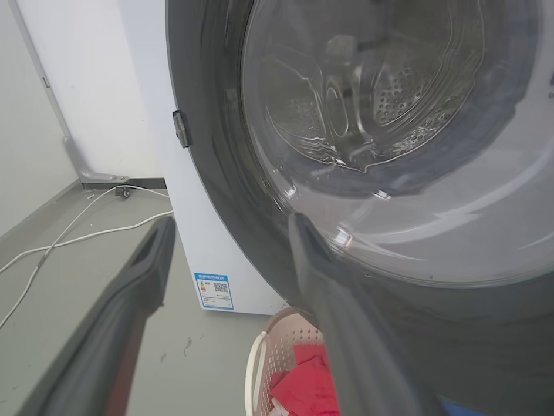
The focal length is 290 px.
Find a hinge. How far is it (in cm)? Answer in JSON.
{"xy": [178, 116], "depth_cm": 36.1}
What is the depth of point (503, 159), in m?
0.362
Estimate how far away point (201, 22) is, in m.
0.303
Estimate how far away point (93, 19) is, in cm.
87.6
